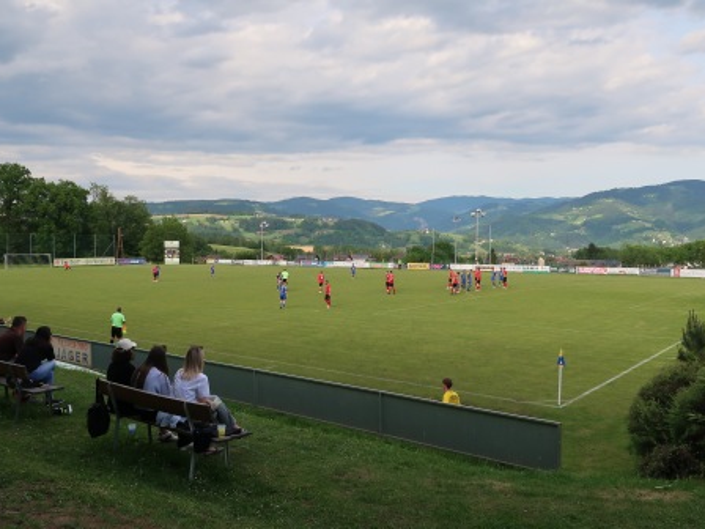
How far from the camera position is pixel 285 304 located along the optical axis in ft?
120

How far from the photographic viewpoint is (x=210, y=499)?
6718 millimetres

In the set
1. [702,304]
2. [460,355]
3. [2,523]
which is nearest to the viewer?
[2,523]

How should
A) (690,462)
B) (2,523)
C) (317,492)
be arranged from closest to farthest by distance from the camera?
(2,523) → (317,492) → (690,462)

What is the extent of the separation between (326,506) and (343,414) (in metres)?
5.52

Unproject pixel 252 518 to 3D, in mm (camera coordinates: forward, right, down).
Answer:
(6300, -921, 2342)

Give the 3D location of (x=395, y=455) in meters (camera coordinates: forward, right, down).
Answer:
(9.35, 0.59, 2.61)

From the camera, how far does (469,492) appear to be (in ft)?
24.1

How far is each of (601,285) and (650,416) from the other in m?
50.6

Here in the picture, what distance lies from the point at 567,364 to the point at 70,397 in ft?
47.9

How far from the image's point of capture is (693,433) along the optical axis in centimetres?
872

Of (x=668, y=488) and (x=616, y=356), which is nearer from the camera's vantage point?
(x=668, y=488)

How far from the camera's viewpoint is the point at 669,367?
10.9 metres

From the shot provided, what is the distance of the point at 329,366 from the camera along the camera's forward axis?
774 inches

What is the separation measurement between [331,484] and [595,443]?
689 centimetres

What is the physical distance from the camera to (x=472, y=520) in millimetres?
6378

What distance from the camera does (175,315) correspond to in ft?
104

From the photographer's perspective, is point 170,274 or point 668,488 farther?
point 170,274

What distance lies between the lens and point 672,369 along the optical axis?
10632 mm

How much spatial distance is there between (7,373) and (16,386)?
15.1 inches

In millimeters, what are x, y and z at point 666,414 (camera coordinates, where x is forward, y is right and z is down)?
(9431, 4305, 2062)

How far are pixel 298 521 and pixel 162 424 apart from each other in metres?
2.47

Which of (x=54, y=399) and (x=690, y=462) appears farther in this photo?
(x=54, y=399)
